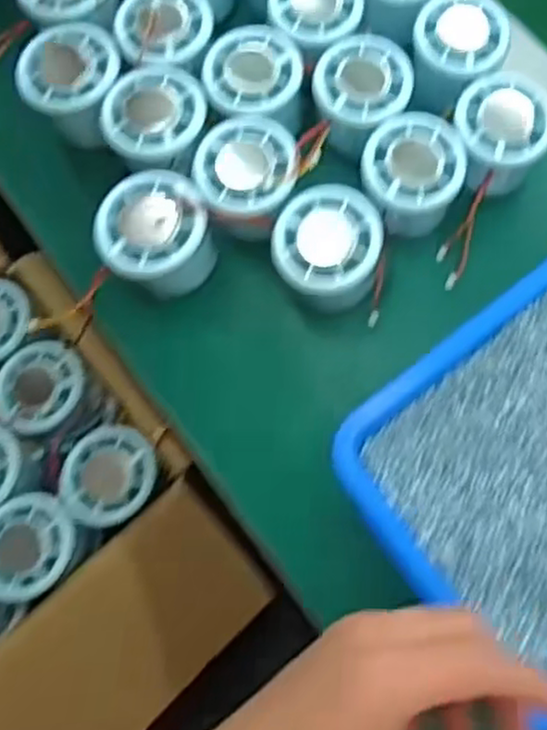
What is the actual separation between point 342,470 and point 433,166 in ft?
0.558

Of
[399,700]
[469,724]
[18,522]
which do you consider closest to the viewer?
[399,700]

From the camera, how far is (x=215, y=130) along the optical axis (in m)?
0.391

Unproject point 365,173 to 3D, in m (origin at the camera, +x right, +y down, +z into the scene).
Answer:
(0.051, -0.106, 0.384)

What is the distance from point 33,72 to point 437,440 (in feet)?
1.016

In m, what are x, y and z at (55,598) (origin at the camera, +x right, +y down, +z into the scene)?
(-0.127, 0.134, 0.502)

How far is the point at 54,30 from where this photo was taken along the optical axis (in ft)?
1.341

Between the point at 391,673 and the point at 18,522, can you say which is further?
the point at 18,522

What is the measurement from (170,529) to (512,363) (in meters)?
0.248

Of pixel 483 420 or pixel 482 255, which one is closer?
pixel 483 420

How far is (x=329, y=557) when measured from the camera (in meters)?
0.416

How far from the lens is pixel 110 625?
0.509 meters

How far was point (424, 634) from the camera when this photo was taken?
0.305 m

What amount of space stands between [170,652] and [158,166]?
310 millimetres

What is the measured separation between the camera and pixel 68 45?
41.5 cm

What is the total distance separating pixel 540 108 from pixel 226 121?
0.181 meters

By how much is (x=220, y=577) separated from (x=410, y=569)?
0.562 feet

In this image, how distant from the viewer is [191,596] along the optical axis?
1.705 ft

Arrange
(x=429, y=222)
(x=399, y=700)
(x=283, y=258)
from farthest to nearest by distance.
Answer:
(x=429, y=222) > (x=283, y=258) > (x=399, y=700)

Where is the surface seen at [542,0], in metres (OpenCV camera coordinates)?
(0.254, -0.341, 0.596)

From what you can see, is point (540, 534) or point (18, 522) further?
point (18, 522)

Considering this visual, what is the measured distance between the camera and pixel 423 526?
1.299ft

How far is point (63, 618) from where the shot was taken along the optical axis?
1.650ft
